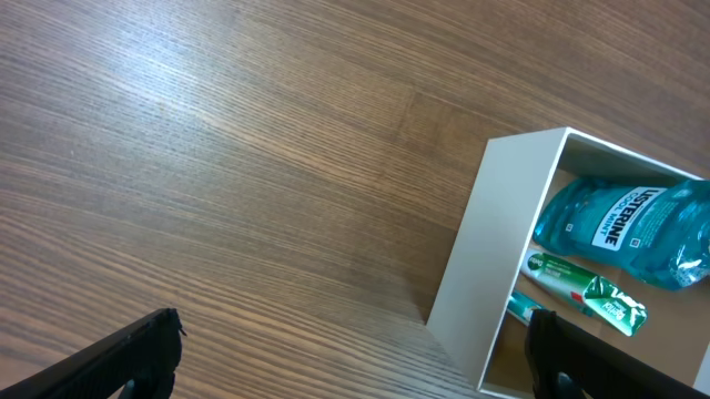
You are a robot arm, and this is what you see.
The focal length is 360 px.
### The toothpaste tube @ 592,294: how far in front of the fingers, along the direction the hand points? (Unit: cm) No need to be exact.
13cm

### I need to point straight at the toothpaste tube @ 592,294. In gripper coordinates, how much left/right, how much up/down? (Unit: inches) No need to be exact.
Right: 7in and down: 4in

